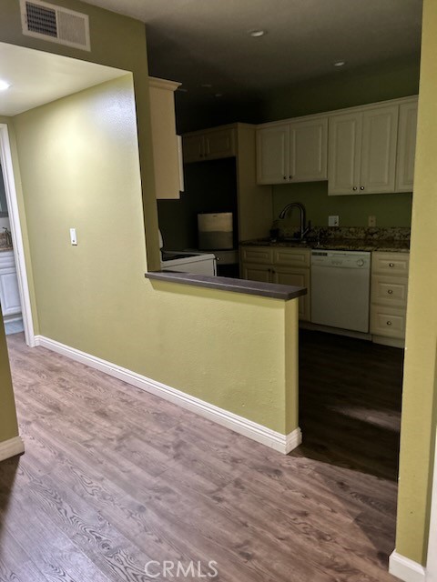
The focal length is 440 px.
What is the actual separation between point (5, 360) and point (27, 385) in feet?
3.54

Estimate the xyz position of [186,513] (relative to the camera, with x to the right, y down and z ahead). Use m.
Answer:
(-0.14, 0.97, 1.91)

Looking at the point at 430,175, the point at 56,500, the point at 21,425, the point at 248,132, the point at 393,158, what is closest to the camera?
the point at 430,175

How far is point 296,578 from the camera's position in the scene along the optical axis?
1.56 metres

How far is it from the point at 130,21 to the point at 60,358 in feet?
8.75

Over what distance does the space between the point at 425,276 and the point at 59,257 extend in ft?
10.2

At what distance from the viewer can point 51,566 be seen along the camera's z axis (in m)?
1.66

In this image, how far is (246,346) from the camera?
7.92ft

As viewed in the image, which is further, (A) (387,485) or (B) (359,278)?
(B) (359,278)

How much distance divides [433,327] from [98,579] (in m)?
1.46

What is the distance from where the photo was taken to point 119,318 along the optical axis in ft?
10.6

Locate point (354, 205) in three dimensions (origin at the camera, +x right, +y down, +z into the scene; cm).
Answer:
(137, -86, 441)

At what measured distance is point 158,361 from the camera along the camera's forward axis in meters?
3.01

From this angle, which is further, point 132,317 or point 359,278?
point 359,278

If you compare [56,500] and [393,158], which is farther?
[393,158]

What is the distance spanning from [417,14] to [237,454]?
2894 millimetres

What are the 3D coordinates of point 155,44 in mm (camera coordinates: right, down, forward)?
(-439, -1714, 3045)

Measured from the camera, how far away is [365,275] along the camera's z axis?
3.85 metres

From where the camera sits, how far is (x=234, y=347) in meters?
2.48

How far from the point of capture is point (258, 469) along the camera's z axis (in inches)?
86.2

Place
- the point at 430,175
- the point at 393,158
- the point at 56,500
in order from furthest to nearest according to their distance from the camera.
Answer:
the point at 393,158 → the point at 56,500 → the point at 430,175

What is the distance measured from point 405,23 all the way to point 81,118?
2.29 meters

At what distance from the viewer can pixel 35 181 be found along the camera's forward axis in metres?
3.75
